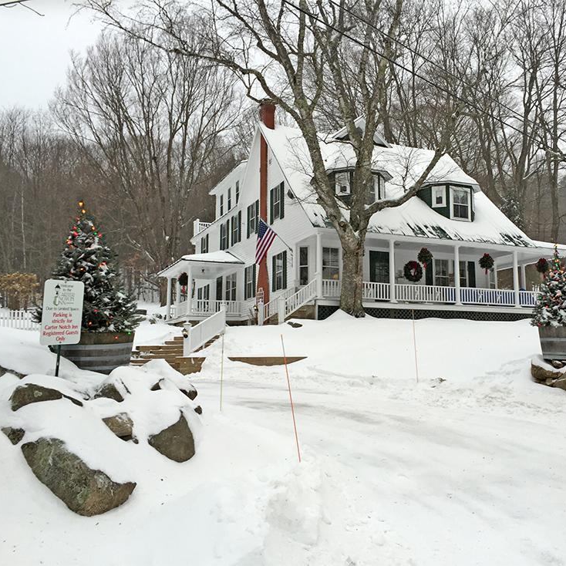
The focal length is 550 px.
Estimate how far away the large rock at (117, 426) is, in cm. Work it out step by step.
Edges: (102, 421), (133, 421)
Real size ≈ 25.7 cm
Size in pixels = 133 − 102 = 31 px
Distance = focal length × real size ÷ size in pixels = 550 × 25.7 ÷ 31 = 456.0 cm
